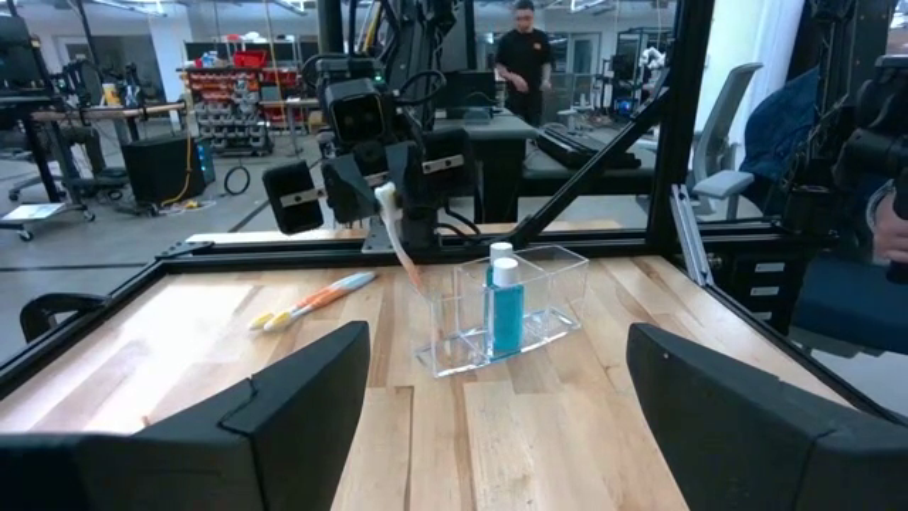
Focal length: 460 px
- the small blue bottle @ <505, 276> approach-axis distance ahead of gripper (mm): 281
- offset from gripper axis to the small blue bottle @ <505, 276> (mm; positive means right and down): +31, +97
